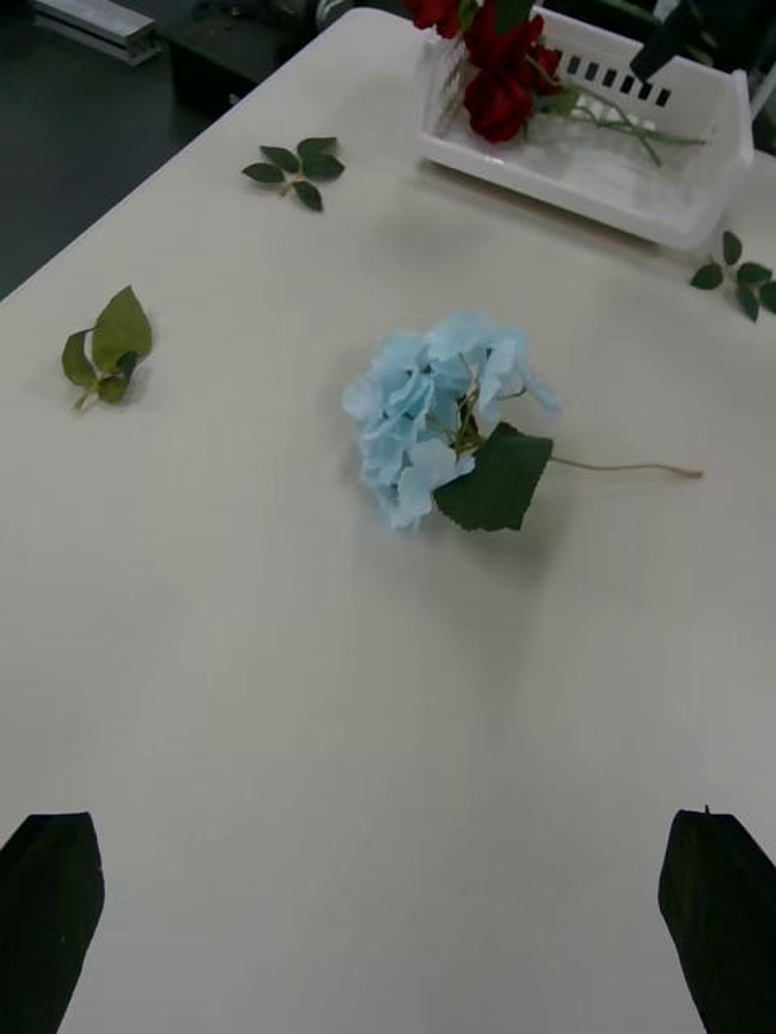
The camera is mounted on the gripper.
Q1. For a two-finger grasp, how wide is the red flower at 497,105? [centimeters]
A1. around 8.0 cm

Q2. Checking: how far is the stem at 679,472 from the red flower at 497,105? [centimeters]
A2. around 52.7 cm

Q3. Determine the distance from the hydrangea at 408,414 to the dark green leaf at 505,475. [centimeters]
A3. around 8.1 cm

